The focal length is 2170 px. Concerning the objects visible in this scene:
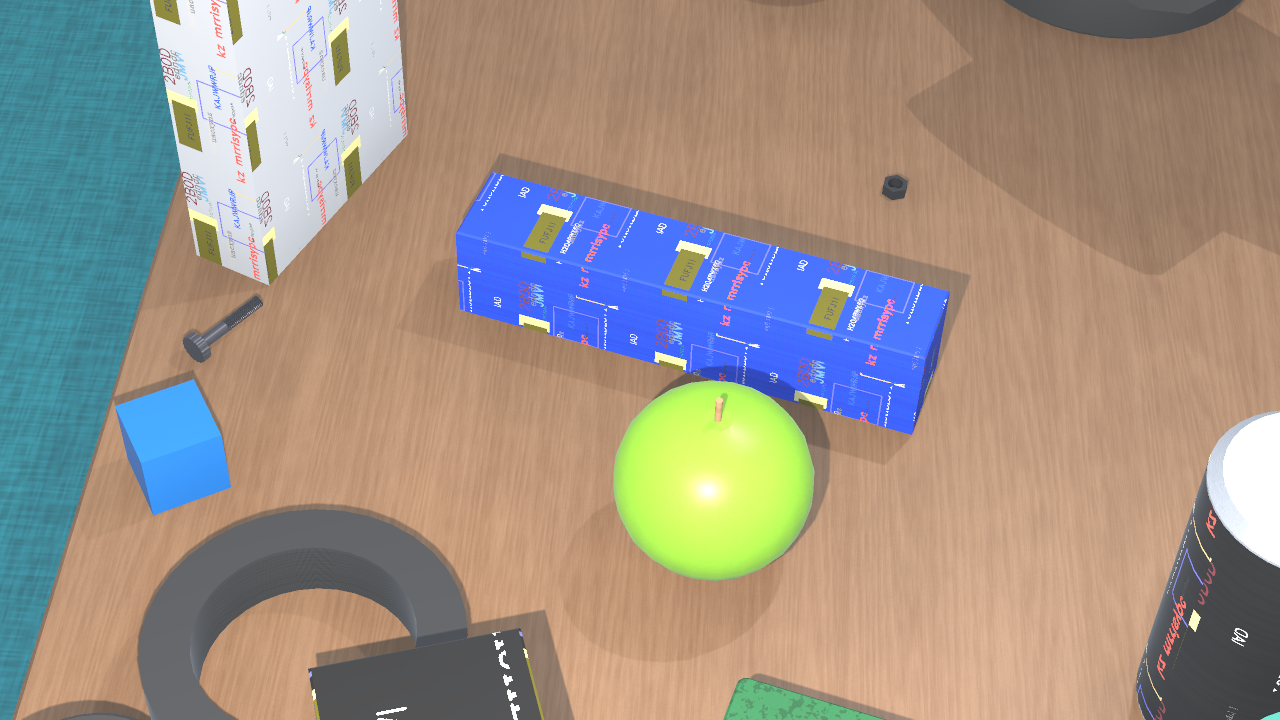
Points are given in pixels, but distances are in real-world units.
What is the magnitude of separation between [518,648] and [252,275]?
283mm

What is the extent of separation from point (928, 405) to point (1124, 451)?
0.249 ft

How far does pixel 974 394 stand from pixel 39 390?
1.276m

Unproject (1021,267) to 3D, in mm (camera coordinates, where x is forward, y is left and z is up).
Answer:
(889, -157, 38)

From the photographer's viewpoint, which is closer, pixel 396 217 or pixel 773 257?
pixel 773 257

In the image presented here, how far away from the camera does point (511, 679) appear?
2.096 ft

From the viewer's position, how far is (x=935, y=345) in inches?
32.28

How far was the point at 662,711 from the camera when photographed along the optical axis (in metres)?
0.741

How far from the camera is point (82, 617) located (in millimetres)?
762

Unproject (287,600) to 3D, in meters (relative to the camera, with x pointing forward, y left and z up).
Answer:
(0.769, 0.125, -0.085)

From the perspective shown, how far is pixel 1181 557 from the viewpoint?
68.9 cm

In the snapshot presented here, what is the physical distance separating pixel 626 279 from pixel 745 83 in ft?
0.588

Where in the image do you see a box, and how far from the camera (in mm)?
[701, 301], 813 mm

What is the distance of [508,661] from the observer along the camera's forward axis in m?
0.643

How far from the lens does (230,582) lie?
0.748 meters

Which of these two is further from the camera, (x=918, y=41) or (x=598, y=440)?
(x=918, y=41)

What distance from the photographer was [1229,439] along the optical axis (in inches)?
26.34

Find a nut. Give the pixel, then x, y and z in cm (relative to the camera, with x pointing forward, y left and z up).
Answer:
(894,183), at (91.8, -10.8, 7.5)

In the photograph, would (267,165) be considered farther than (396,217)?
No
